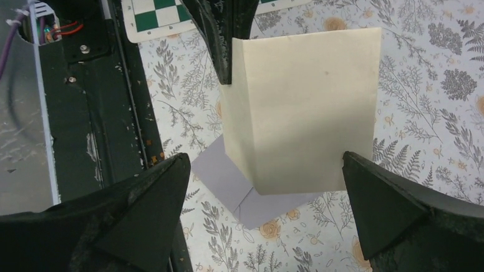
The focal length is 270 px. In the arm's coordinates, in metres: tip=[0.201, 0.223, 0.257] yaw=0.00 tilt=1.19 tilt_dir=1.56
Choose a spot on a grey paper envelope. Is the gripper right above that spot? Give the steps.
Grey paper envelope: at (254, 208)
Going straight down, the gripper lands at: (265, 158)
Gap right in the image ≈ -0.011 m
Gap up in the image ≈ -0.022 m
Image right, in the arm's axes = (cos(yaw), sin(yaw)) = (cos(0.00), sin(0.00)) = (1.000, 0.000)
Image up, in the arm's axes = (-sin(yaw), cos(yaw)) = (0.000, 1.000)
Move = gap right × image right + gap up × image up = -0.011 × (1.000, 0.000) + (-0.022) × (0.000, 1.000) = (-0.011, -0.022) m
New position = tip + move = (0.201, 0.223) + (-0.011, -0.022) = (0.190, 0.201) m
Distance to move = √((-0.011)² + (-0.022)²) = 0.025 m
Lined up (within 0.02 m)? 0.025 ≥ 0.02, so no
